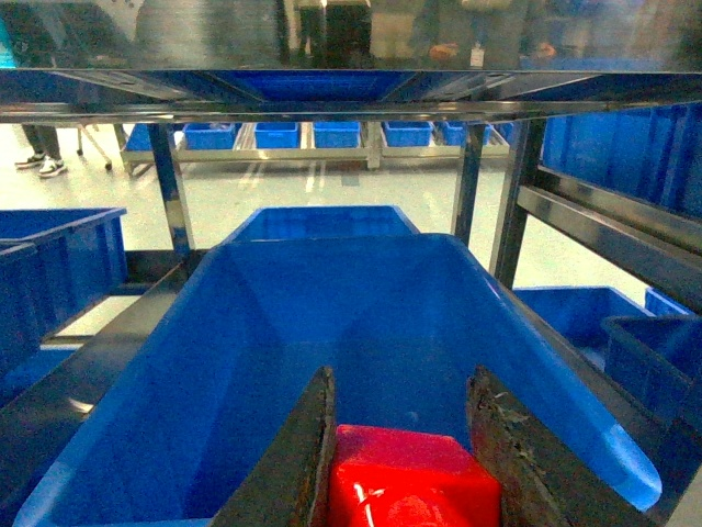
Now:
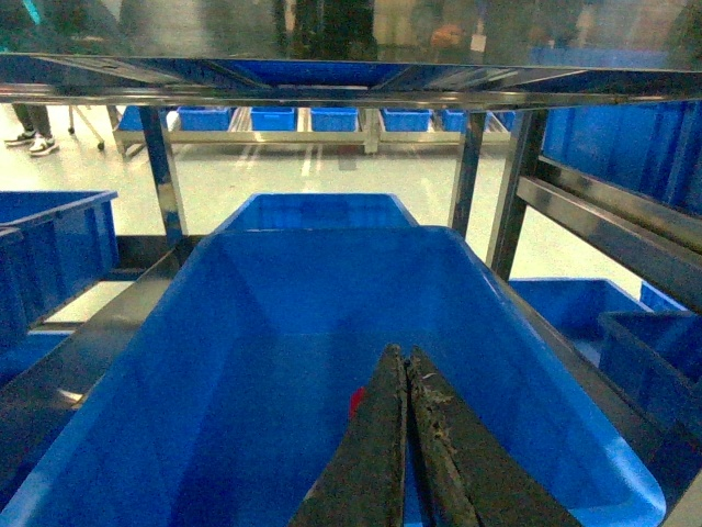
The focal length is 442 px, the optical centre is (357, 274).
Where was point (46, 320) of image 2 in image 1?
[57, 334]
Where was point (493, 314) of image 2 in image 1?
[494, 316]
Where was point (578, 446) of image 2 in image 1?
[578, 436]
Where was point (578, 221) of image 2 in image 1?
[579, 228]
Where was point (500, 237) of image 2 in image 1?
[502, 247]
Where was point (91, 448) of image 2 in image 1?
[108, 444]
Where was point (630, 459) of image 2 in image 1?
[627, 444]
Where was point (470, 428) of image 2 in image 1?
on the gripper
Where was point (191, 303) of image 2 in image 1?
[200, 310]
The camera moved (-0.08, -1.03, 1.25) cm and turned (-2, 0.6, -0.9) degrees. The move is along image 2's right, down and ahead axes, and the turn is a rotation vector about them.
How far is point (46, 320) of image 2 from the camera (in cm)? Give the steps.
In image 1: (57, 334)
Lens distortion: small
With the camera's turn undone = (57, 334) rotated by (2, -0.6, 0.9) degrees = (51, 314)
Parallax in y = 314 − 320 = -6 px, too small to triangulate
Depth ≈ 78.4 cm
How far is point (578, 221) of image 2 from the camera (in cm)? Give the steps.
In image 1: (579, 228)
Lens distortion: small
With the camera's turn undone = (579, 228) rotated by (2, -0.6, 0.9) degrees = (575, 216)
Parallax in y = 216 − 221 = -5 px, too small to triangulate
Depth ≈ 74.7 cm
